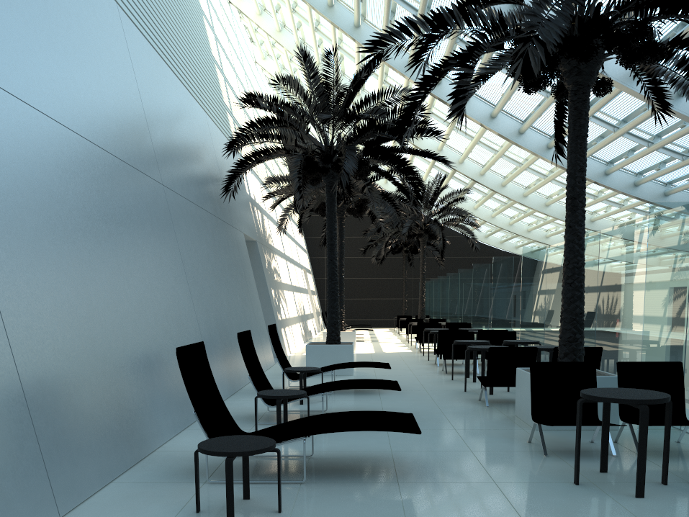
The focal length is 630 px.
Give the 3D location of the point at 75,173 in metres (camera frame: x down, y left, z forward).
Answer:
(-0.80, 2.59, 6.36)

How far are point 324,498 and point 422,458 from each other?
1.56 m

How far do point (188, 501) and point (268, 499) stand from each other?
61 centimetres

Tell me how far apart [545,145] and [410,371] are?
9.54 metres

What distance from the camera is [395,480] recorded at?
5115 millimetres

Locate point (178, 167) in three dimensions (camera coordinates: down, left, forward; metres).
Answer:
(-1.44, 2.69, 10.74)

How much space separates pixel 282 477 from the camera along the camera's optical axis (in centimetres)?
525

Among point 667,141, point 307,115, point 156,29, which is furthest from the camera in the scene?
point 667,141

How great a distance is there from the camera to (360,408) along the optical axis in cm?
881

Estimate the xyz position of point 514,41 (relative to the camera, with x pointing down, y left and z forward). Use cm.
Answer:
(-252, -202, 804)

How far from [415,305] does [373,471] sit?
32956 mm

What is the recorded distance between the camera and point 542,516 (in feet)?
13.7

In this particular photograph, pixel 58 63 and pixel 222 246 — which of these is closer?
pixel 58 63

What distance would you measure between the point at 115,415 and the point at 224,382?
14.2 feet

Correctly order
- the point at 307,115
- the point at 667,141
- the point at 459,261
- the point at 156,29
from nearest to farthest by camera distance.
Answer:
the point at 156,29 < the point at 307,115 < the point at 667,141 < the point at 459,261

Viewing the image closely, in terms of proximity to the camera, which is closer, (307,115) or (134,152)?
(134,152)

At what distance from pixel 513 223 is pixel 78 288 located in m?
27.7

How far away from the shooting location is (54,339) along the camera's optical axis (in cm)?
493

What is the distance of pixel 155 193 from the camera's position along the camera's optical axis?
8923 mm

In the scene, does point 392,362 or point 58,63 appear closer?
point 58,63

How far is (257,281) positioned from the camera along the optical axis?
1756 centimetres

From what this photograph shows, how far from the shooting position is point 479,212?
104 ft

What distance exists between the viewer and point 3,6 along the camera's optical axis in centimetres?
588
